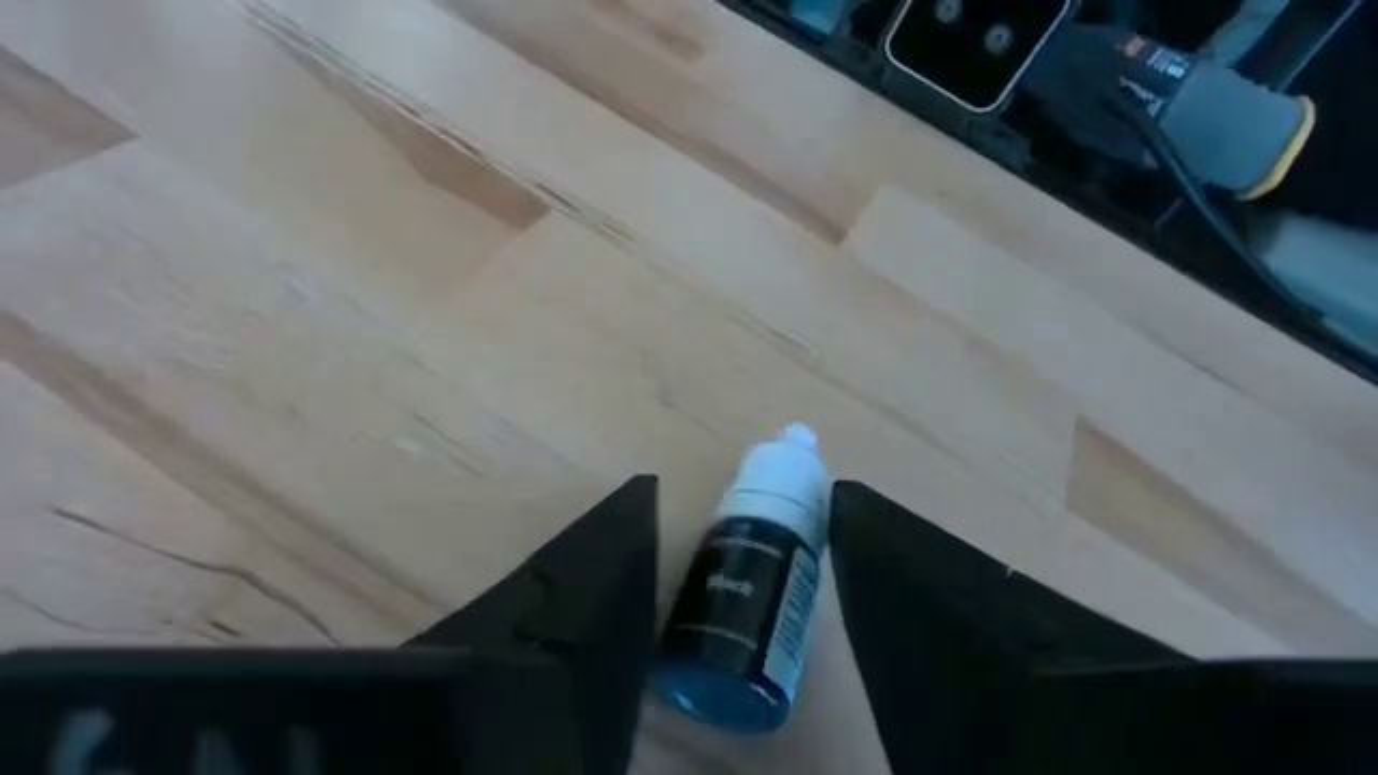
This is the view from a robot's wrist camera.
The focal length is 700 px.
Q1. How wide must the gripper open to fit around the small food coloring bottle?
A1. around 1.8 centimeters

